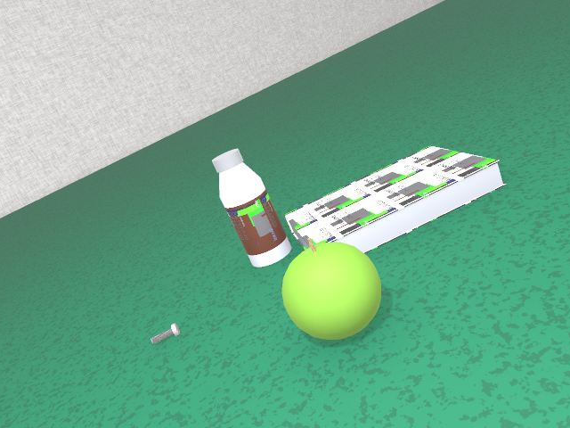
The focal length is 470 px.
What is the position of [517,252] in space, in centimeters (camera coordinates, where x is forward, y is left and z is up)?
(34.3, -16.8, -2.8)

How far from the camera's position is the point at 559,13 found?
1208mm

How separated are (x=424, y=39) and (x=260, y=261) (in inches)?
70.92

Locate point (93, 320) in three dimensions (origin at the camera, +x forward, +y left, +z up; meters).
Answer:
(0.561, 0.230, -0.128)

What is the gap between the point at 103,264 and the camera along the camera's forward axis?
778 mm

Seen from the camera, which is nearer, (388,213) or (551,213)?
(551,213)

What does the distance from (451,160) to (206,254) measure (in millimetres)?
321

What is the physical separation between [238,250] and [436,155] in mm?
257

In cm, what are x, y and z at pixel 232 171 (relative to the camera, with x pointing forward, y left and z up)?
(47.7, 5.3, 4.3)

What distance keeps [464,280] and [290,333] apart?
134 mm

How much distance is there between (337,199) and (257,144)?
77.9 cm

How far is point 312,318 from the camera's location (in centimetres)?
30.7

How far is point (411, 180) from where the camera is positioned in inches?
19.09

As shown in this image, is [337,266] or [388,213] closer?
[337,266]

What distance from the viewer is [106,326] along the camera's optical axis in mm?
526

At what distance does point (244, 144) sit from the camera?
135.6 centimetres

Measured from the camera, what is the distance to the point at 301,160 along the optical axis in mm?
888

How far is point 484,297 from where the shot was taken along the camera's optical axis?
312 millimetres

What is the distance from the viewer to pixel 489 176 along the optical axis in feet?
1.46

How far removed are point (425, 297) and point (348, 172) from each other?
14.70 inches

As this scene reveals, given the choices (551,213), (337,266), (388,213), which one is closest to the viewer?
(337,266)

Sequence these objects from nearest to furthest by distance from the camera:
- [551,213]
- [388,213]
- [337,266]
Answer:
[337,266], [551,213], [388,213]
